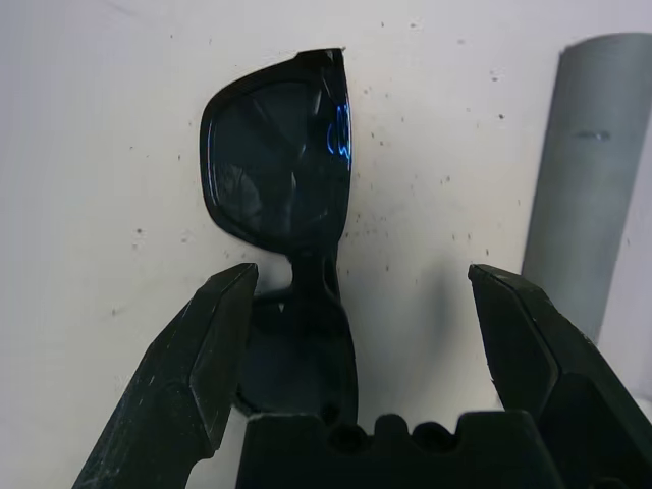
point (480, 374) distance from lens (cm): 18.0
camera-to-point (155, 178) distance (cm): 13.9
point (593, 52) distance from lens (cm): 13.4
point (350, 299) ↔ point (632, 128) distance (cm): 11.6
distance camera to point (350, 299) (cm): 16.2
point (30, 335) distance from point (47, 370) (cm): 1.5
lens-to-point (30, 335) distance (cm): 14.5
